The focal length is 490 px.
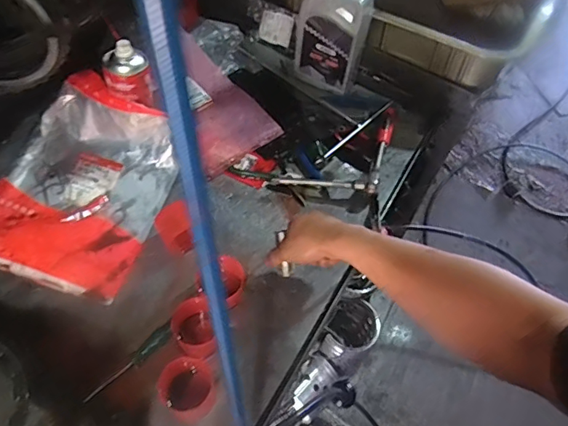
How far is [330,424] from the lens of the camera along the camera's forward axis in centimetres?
134.6

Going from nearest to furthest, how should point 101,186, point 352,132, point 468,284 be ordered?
1. point 468,284
2. point 101,186
3. point 352,132

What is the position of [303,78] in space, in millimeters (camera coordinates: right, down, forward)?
(37, -255, 930)

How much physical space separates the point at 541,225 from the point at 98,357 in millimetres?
1523

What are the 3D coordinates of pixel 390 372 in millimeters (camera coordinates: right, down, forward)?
(312, 468, 1467)

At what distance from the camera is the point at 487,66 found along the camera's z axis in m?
0.788

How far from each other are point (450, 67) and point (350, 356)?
0.813m

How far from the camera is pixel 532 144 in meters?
1.856

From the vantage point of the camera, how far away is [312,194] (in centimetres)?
80.8

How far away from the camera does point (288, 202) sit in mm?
797

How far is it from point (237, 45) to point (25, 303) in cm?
59.4

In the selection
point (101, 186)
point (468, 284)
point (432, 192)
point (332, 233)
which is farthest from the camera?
point (432, 192)

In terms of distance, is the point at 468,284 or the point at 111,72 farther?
the point at 111,72

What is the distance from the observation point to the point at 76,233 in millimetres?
727

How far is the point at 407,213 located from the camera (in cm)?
113.9

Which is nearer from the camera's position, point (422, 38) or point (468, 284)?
point (468, 284)

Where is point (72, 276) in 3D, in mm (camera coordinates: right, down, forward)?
(-299, 90, 692)

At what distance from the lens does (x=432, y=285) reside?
49.0 centimetres

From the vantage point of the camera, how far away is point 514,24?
1039mm

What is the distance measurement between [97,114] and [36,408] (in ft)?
1.432

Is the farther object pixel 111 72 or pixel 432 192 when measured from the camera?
pixel 432 192

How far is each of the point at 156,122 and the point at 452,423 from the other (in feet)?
3.934

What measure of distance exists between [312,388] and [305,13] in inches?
35.36
